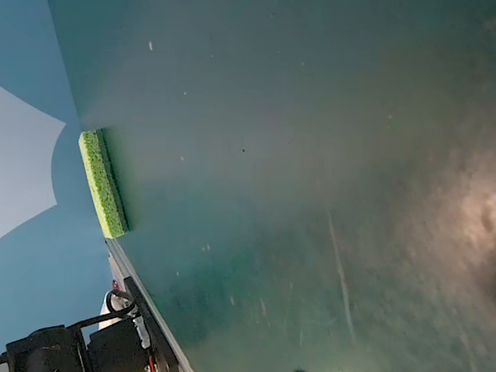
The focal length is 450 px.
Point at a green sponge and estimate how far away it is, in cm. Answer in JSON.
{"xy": [101, 181], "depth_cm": 50.1}
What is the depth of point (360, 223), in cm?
12.6
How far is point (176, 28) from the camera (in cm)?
21.6
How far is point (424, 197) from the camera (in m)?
0.103
